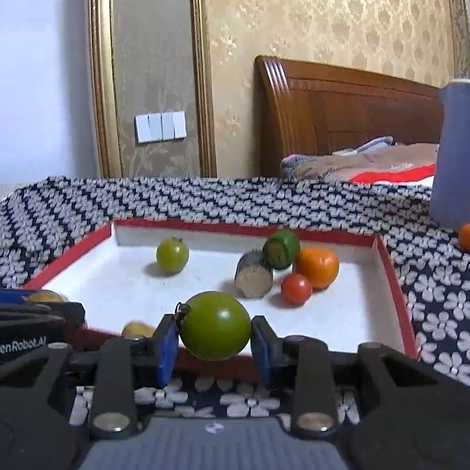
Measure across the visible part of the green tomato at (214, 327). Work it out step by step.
Real size ≈ 3.0 cm
Opposite edges: (198, 294), (230, 357)
Apparent size = √((230 − 198)² + (357 − 294)²) = 71 px
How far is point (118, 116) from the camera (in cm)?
104.4
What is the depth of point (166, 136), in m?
1.138
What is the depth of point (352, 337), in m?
0.253
